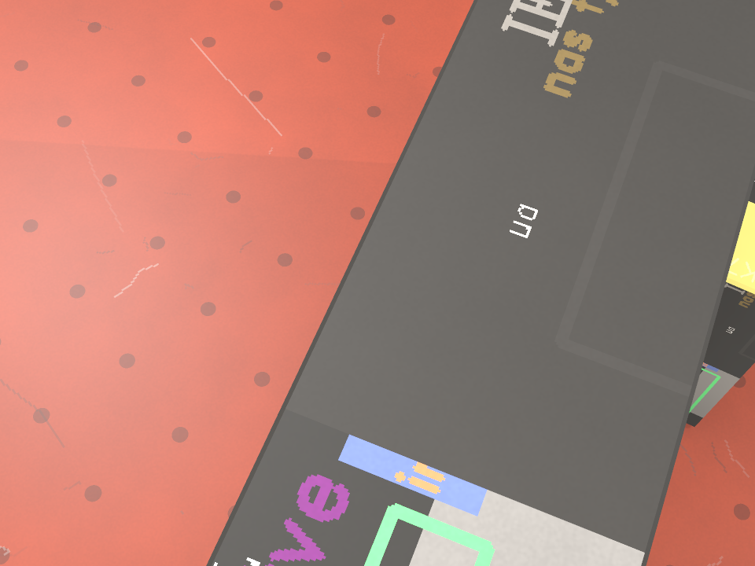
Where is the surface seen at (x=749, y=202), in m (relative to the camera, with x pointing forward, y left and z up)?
(0.262, -0.092, 0.020)

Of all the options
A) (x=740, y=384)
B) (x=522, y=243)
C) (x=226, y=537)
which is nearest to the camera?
(x=226, y=537)

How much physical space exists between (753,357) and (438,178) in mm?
140

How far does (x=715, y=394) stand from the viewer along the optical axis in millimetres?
300

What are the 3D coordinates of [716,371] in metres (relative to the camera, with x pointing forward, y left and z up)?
(0.289, -0.093, -0.024)

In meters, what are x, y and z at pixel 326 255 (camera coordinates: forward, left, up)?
(0.344, 0.016, 0.009)

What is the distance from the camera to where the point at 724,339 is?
27.4 centimetres

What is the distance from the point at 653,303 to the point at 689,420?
0.170 metres

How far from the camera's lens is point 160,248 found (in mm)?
343

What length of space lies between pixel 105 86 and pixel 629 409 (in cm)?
26.8

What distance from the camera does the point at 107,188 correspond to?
35.2 centimetres

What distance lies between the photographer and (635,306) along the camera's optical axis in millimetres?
162

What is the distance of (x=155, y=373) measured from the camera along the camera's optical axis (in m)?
0.323

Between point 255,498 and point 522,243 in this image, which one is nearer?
point 255,498

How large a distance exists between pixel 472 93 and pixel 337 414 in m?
0.062

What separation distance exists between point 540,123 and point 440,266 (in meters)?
0.033

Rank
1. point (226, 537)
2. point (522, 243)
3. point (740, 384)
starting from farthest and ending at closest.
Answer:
point (740, 384) → point (522, 243) → point (226, 537)

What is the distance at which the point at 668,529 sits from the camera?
1.010ft

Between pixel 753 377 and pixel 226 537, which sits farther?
pixel 753 377

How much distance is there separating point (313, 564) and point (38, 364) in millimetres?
204

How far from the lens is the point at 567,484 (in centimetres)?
14.9

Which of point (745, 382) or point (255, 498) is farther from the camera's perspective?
point (745, 382)

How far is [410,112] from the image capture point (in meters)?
0.371
